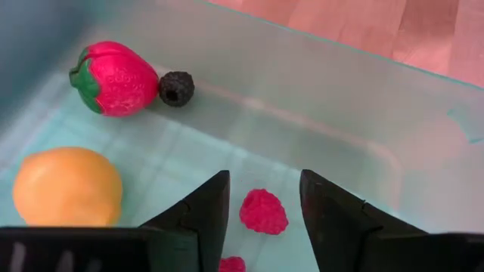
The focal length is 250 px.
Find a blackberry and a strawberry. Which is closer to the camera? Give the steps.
Blackberry: at (175, 88), depth ~ 15.8 cm
Strawberry: at (114, 78), depth ~ 13.6 cm
Compare the depths: 13.6 < 15.8
Closer to the camera: strawberry
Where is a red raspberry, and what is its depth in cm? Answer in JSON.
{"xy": [264, 211], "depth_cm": 13.1}
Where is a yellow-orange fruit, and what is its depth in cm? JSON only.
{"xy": [66, 187], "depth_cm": 11.0}
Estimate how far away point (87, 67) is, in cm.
13.5
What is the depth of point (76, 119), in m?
0.167
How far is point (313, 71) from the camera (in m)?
0.199
